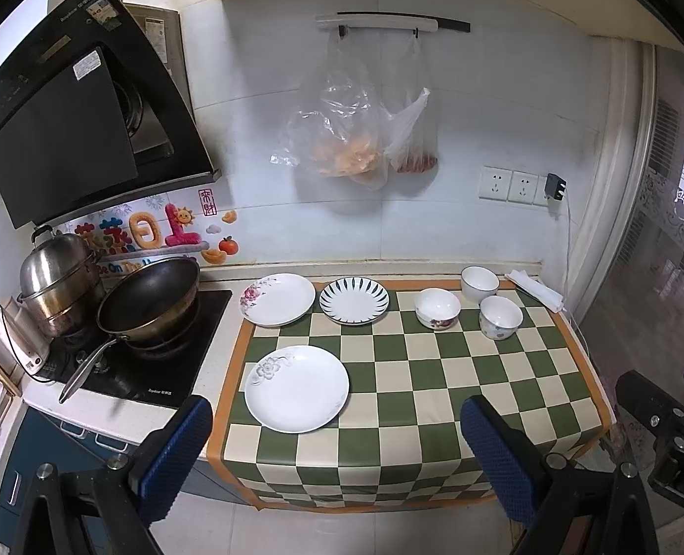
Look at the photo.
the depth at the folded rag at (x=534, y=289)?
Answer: 78.3 centimetres.
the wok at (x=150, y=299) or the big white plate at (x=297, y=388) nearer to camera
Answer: The big white plate.
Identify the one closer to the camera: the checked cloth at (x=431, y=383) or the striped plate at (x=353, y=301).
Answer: The checked cloth.
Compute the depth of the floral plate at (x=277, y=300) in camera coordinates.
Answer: 82.1 centimetres.
